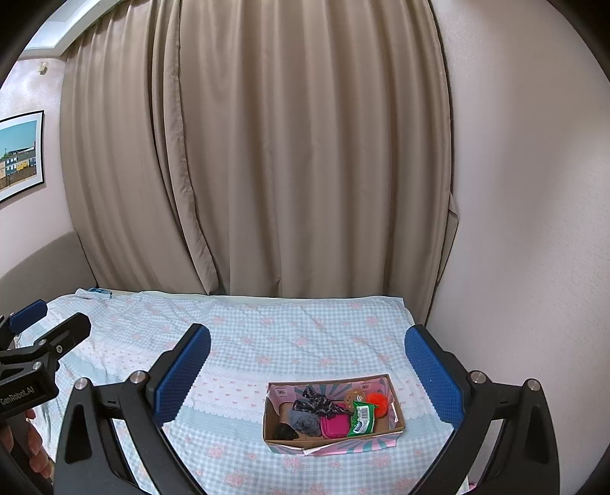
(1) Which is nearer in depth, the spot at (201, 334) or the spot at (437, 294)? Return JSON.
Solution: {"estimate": "spot at (201, 334)"}
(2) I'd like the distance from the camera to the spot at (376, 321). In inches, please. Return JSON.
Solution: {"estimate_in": 32.5}
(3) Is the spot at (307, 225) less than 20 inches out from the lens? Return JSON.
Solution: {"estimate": false}
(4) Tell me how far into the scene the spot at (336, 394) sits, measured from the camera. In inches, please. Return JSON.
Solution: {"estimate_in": 21.6}
